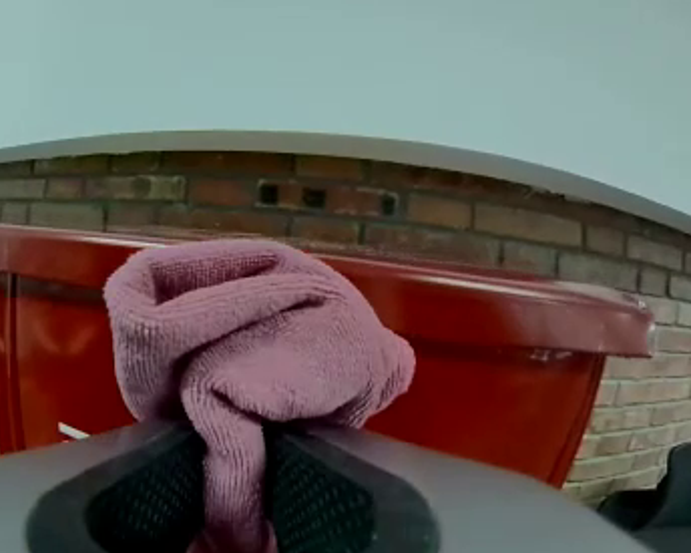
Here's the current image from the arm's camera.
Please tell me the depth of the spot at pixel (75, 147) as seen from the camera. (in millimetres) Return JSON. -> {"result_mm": 347}
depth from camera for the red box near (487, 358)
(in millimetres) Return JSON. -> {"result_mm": 124}
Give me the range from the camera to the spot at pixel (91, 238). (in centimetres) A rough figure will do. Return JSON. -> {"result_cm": 9}
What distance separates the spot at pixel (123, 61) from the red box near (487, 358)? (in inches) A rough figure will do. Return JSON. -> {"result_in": 21}
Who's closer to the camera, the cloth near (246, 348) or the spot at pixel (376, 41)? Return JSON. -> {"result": "cloth near (246, 348)"}
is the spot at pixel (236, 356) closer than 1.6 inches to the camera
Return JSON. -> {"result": false}
